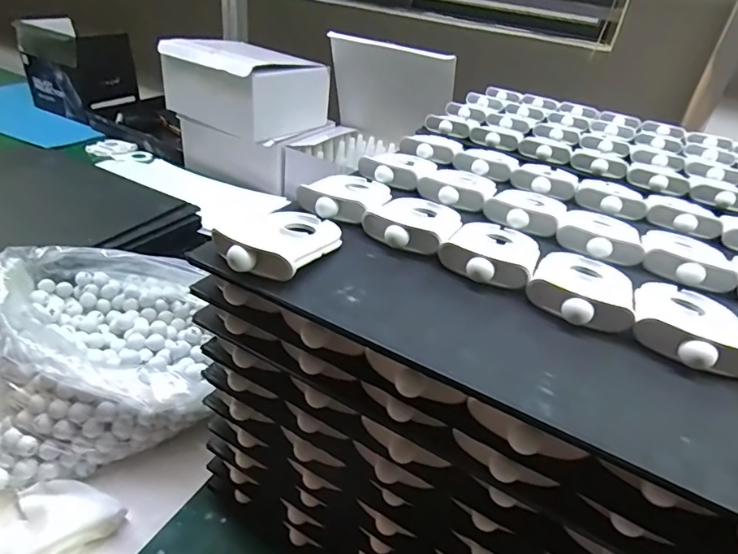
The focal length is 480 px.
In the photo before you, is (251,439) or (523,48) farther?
(523,48)

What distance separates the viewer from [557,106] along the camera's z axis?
73.2 cm

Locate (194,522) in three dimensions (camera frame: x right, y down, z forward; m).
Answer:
(-0.143, 0.202, 0.393)

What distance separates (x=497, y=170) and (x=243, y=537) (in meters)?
0.383

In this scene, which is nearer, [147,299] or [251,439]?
[251,439]

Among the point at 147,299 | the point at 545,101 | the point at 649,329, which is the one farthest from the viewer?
the point at 545,101

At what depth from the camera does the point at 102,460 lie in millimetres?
409

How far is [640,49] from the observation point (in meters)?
1.322

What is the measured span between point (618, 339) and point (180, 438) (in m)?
0.384

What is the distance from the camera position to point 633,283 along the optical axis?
1.008 ft

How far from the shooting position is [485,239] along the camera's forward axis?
32.3 centimetres

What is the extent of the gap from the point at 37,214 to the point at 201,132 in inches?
11.96

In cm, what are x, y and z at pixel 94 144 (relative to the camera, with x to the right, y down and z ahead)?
(-57.4, -27.6, 100.1)

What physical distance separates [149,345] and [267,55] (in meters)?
0.601

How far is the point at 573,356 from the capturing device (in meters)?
0.251

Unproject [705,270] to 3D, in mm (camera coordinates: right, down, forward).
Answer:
(222, -5, 317)

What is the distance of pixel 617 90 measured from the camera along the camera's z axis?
139.7 centimetres

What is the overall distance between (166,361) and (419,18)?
4.577ft

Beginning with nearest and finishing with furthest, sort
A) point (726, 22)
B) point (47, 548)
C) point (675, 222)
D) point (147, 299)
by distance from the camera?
1. point (47, 548)
2. point (675, 222)
3. point (147, 299)
4. point (726, 22)

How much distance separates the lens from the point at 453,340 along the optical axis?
0.813ft

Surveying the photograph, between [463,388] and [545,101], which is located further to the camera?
[545,101]

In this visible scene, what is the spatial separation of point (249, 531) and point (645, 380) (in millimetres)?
315

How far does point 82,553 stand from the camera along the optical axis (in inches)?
14.02
